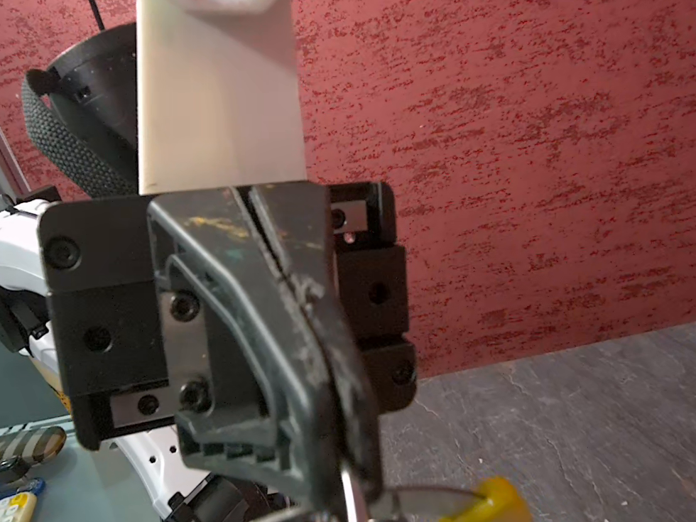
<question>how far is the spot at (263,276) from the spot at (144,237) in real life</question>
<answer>about 51 mm</answer>
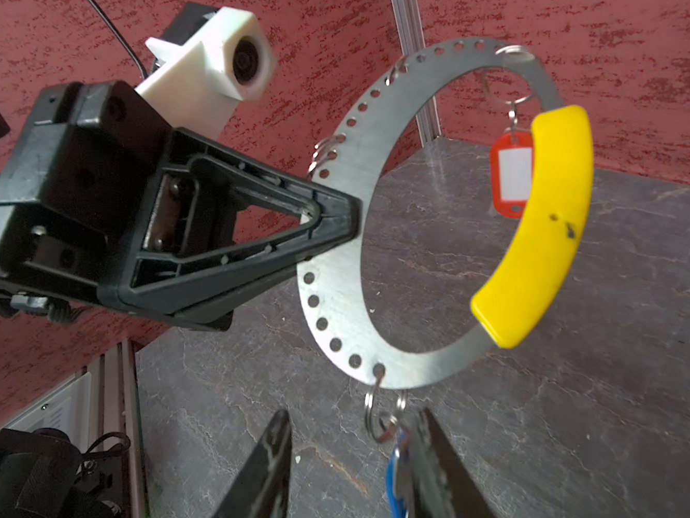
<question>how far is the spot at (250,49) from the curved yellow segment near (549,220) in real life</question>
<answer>about 154 mm</answer>
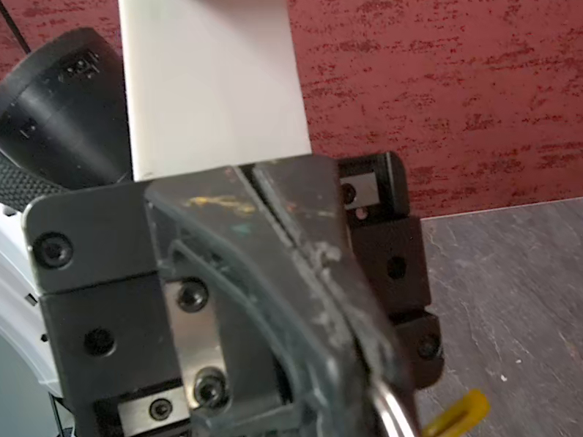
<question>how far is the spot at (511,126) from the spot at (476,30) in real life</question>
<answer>about 150 mm</answer>
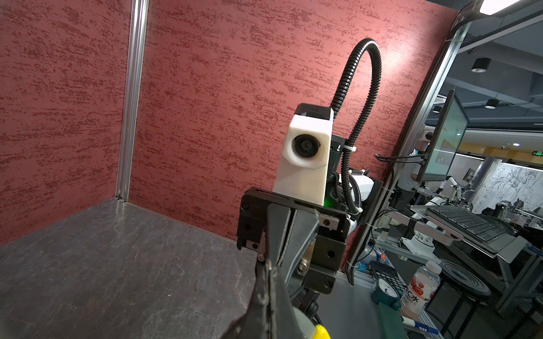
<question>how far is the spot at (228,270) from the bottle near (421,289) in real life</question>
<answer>about 659 mm</answer>
